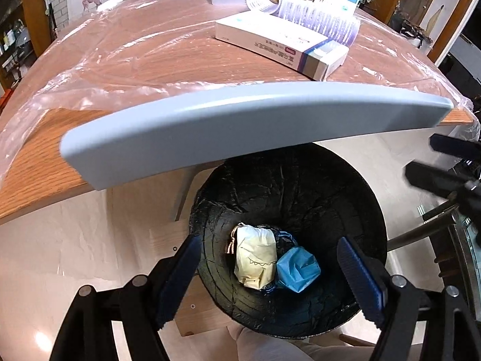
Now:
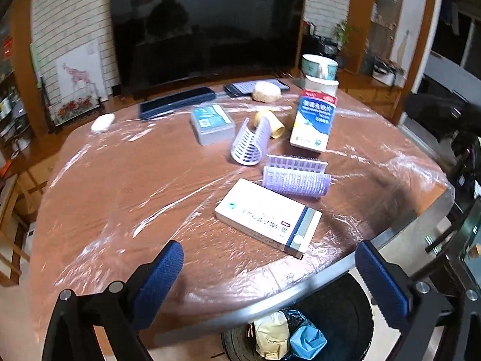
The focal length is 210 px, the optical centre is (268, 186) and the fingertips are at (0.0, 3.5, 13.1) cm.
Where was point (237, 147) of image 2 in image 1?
out of view
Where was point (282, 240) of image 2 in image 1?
[299, 48]
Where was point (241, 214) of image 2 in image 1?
[247, 25]
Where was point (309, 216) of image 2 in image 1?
[333, 44]
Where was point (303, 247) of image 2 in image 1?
[327, 59]
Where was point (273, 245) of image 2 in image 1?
[284, 61]
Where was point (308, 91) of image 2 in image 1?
out of view
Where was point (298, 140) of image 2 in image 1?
[322, 2]
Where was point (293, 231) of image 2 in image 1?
[313, 47]
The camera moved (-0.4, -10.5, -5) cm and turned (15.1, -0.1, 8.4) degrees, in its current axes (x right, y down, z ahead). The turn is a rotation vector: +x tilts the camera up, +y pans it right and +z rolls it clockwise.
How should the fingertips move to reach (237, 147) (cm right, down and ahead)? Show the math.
Match in image 1: out of view, so can't triangulate
Depth by eye ~ 25.5 cm
Right of the camera = (x - centre x) * depth / focal length = (237 - 268) * 25.5 / 210 = -3.8 cm
Down from the camera = (y - centre y) * depth / focal length = (147 - 186) * 25.5 / 210 = -4.7 cm
Offset = (right, down, depth) - fingertips = (-3.8, -4.7, 25.5) - (0.0, 3.5, 13.1) = (-3.8, -8.2, 12.4) cm
Between the fingers? no
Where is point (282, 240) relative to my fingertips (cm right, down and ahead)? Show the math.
Match in image 1: (299, 48)
Lens distortion: too large to triangulate
Depth by eye ~ 18.0 cm
Right of the camera = (x - centre x) * depth / focal length = (282 - 268) * 18.0 / 210 = 1.2 cm
Down from the camera = (y - centre y) * depth / focal length = (240 - 186) * 18.0 / 210 = 4.6 cm
Offset = (right, down, depth) - fingertips = (1.2, 4.6, 18.0) - (0.0, 3.5, 13.1) = (1.2, 1.1, 4.9) cm
Between the fingers? no
